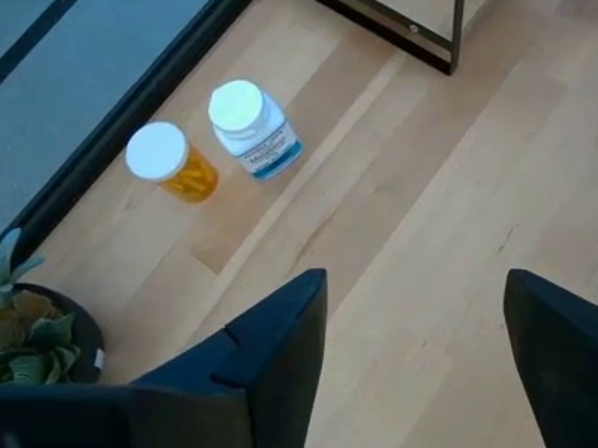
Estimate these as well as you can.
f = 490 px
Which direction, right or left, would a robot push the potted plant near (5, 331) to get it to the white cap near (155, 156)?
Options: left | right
right
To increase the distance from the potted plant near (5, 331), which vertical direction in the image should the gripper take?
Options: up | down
up
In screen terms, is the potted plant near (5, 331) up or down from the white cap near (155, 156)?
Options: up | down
down
